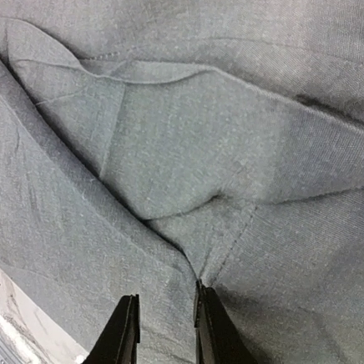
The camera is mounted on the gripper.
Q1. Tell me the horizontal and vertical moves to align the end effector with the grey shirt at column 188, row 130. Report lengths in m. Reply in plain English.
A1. Jog 0.010 m to the right and 0.054 m up.

